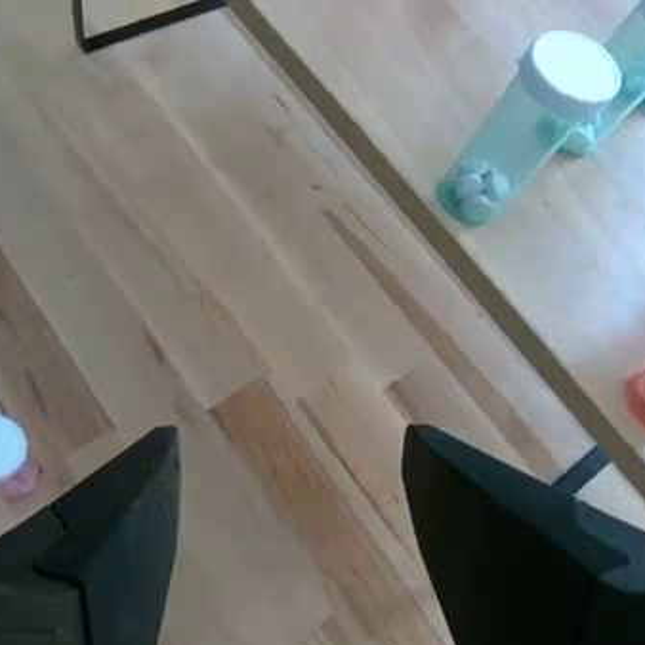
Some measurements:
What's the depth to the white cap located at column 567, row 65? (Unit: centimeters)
16.3

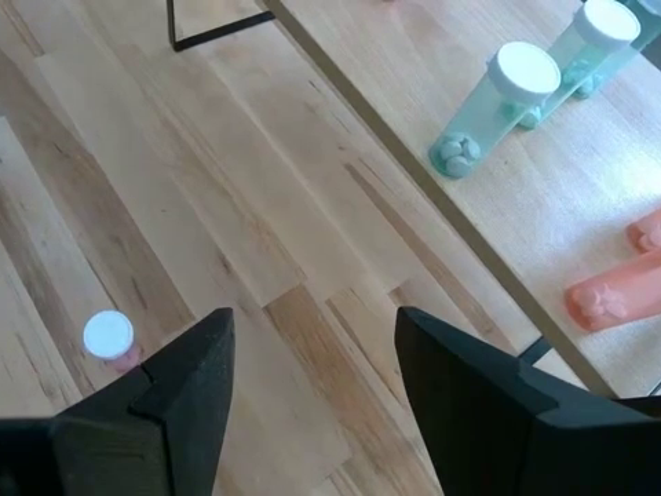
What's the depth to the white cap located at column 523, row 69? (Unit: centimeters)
16.6

